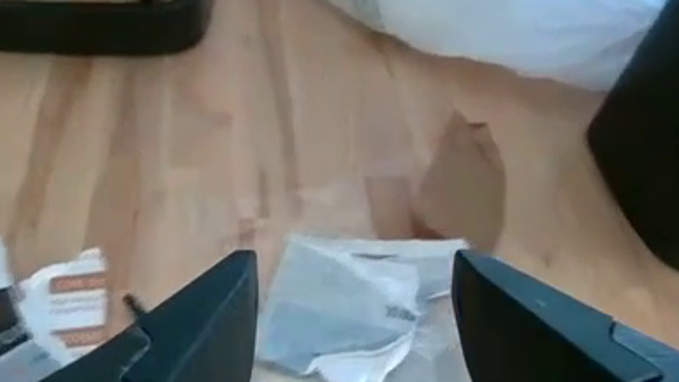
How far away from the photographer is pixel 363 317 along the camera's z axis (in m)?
0.325

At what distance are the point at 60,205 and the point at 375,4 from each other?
288 mm

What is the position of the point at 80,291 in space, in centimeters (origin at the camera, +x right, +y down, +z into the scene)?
(-13.9, 5.4, 29.8)

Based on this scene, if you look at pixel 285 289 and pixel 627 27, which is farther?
pixel 627 27

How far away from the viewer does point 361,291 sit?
334 mm

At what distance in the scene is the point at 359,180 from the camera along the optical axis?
38.9 cm

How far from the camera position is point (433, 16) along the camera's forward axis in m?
0.461

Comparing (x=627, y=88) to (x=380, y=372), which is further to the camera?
(x=627, y=88)

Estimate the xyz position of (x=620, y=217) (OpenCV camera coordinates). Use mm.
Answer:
(196, 18, 409)

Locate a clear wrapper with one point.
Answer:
[343, 310]

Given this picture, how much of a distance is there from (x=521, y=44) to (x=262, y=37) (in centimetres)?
20.7

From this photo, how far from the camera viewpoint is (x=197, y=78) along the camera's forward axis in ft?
1.383

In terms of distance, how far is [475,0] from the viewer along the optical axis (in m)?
0.454

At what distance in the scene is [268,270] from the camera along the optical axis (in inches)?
13.23

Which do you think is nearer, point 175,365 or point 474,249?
point 175,365

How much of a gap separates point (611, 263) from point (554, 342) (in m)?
0.346

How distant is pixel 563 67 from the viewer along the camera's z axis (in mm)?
461

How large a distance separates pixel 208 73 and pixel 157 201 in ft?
0.407
